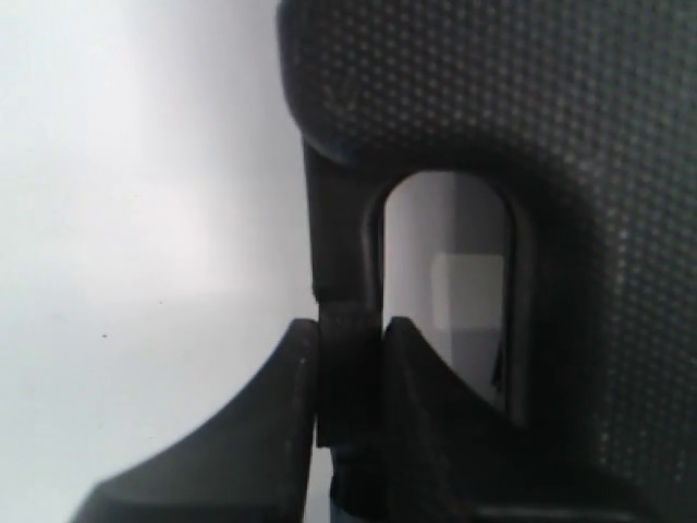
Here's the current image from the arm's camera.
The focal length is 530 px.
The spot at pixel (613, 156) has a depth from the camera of 3.4 in.
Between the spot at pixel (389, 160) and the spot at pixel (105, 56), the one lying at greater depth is the spot at pixel (105, 56).
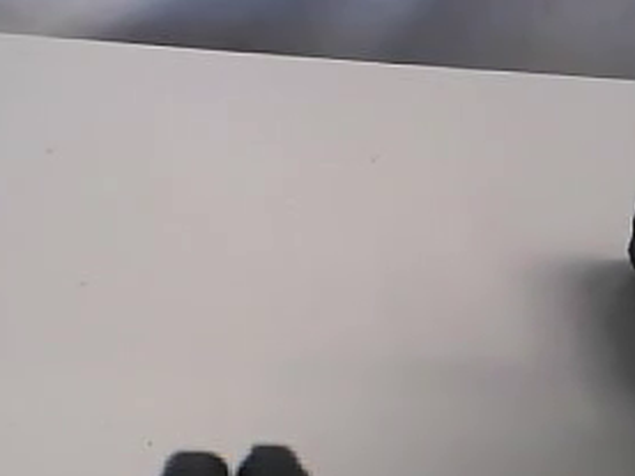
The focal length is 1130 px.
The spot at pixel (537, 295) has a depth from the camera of 19.3 in.
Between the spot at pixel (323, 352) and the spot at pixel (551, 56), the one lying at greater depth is the spot at pixel (551, 56).
